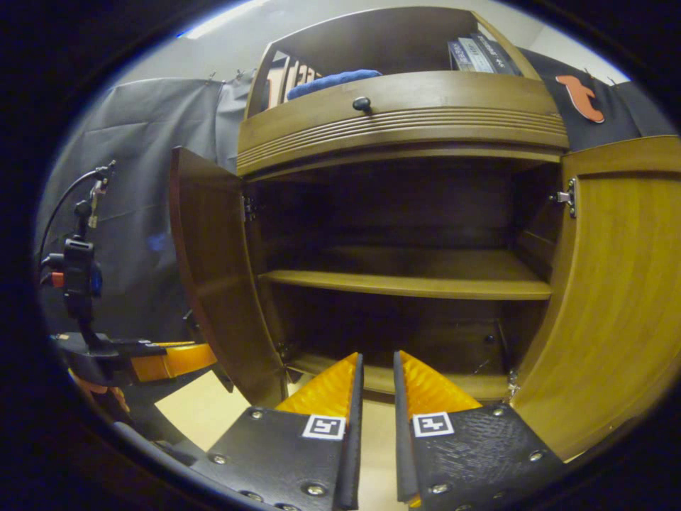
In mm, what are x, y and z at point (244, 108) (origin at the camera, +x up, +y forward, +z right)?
(676, 694, -427)

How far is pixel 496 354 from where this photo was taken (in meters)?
0.43

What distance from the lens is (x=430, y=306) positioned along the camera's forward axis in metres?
0.65

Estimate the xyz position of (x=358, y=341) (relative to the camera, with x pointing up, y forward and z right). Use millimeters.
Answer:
(-275, 599, 45)

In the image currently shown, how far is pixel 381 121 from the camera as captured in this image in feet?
0.81

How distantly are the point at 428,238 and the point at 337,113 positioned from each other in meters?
0.42

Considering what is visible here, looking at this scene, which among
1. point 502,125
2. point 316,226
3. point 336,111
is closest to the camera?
point 502,125

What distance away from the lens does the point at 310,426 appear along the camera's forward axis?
0.06 metres

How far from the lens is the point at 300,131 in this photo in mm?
305

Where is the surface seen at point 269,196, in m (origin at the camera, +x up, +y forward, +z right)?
(0.140, 0.458, -0.155)

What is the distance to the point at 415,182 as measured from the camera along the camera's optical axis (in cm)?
53.3

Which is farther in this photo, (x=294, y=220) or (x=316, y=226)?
(x=316, y=226)

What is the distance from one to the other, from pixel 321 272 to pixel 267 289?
131mm

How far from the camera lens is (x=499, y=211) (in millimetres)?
459

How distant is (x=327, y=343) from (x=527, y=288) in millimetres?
529

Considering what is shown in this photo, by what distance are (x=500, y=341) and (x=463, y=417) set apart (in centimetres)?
60.8

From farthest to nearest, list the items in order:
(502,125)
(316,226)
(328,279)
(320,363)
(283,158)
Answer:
(316,226)
(320,363)
(328,279)
(283,158)
(502,125)

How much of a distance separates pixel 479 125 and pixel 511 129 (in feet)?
0.14

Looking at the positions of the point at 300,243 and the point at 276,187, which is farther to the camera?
the point at 300,243

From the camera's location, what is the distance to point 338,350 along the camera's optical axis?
1.852 ft

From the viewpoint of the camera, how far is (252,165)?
0.36 metres

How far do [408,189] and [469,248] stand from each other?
0.765ft

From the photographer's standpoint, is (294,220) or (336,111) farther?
(294,220)
